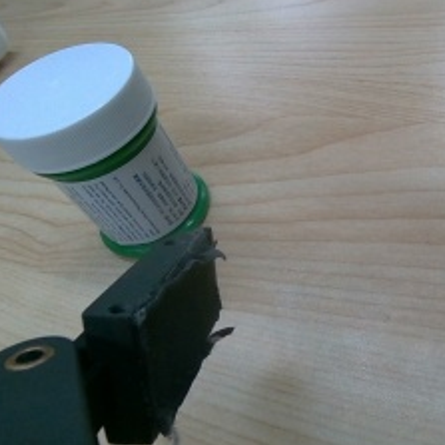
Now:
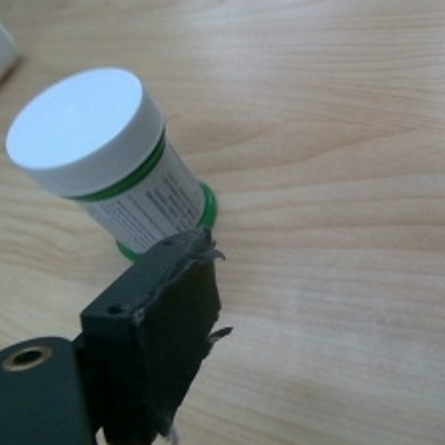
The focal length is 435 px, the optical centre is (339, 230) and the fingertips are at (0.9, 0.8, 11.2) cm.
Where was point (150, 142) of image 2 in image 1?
[140, 118]
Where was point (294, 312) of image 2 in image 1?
[291, 308]
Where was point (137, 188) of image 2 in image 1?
[124, 169]
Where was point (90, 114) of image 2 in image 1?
[76, 85]
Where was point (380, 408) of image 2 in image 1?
[385, 412]
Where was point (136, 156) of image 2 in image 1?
[124, 131]
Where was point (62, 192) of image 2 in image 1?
[39, 169]
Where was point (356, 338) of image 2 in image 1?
[358, 336]
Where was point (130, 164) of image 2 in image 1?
[117, 140]
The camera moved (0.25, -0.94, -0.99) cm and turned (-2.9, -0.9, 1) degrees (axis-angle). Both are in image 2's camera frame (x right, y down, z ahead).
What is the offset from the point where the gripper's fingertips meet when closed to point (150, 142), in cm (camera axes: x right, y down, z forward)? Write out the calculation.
Match in image 1: (140, 118)
Lens distortion: small
Without the rotation = (140, 118) rotated by (2.9, 0.9, -1) degrees = (143, 99)
Shift in y = 99 - 142 = -43 px
Pixels from centre = 99 - 230 = -131 px
Depth = (focal length * move down - pixels from centre * move ahead) / shift = (435 * (-0.94) - (-131) * (-0.99)) / (-43) = (-408.9 - 129.69) / (-43) = -538.59 / (-43) = 12.5 cm
Right of the camera = (x - centre x) * depth / focal length = (150 - 339) * 12.5 / 435 = -5.4 cm
Down from the camera = (y - centre y) * depth / focal length = (142 - 230) * 12.5 / 435 = -2.5 cm
Offset = (right, down, depth) - fingertips = (-5.4, -2.5, 12.5) - (0.9, 0.8, 11.2) = (-6.3, -3.3, 1.3) cm
Between the fingers? no
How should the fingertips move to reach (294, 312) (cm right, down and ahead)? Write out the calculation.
Match in image 1: (291, 308)
Lens distortion: small
Without the rotation = (291, 308) rotated by (2.9, 0.9, -1) degrees = (299, 286)
Shift in y = 286 - 312 = -26 px
Pixels from centre = 286 - 230 = 56 px
Depth = (focal length * move down - pixels from centre * move ahead) / shift = (435 * (-0.94) - 56 * (-0.99)) / (-26) = (-408.9 - (-55.44)) / (-26) = -353.46 / (-26) = 13.6 cm
Right of the camera = (x - centre x) * depth / focal length = (294 - 339) * 13.6 / 435 = -1.4 cm
Down from the camera = (y - centre y) * depth / focal length = (312 - 230) * 13.6 / 435 = 2.6 cm
Offset = (right, down, depth) - fingertips = (-1.4, 2.6, 13.6) - (0.9, 0.8, 11.2) = (-2.3, 1.8, 2.4) cm
Between the fingers? no
